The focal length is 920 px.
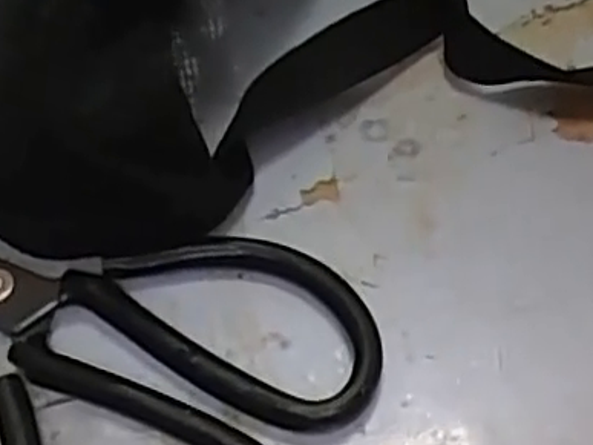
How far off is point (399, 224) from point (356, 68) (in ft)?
0.203

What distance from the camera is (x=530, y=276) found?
28.4cm

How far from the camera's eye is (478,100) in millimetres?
324

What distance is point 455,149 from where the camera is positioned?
1.027 feet

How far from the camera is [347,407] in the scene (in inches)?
10.18

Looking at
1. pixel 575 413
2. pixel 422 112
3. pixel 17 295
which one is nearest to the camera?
pixel 575 413

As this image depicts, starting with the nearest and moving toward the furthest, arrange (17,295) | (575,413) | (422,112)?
(575,413), (17,295), (422,112)

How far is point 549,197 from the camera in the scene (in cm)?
29.9

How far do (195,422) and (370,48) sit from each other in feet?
0.471

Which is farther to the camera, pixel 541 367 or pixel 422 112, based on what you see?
pixel 422 112

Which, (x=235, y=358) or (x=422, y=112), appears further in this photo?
(x=422, y=112)

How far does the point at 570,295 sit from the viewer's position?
0.279 m

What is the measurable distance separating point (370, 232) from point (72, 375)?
0.328 feet

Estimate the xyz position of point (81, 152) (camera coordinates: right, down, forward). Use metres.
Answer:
(-0.064, -0.021, 0.276)

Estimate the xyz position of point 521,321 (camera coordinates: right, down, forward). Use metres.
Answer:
(0.068, 0.029, 0.277)

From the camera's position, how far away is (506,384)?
26.6 centimetres

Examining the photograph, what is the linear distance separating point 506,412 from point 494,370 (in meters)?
0.012

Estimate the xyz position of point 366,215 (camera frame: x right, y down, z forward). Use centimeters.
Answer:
(2.4, -0.3, 30.2)

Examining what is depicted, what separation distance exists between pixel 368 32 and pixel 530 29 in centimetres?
6.6

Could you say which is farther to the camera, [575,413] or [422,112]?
[422,112]

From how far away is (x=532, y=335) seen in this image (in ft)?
0.896

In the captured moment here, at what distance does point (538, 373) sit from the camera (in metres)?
0.267

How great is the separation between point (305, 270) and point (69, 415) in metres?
0.079
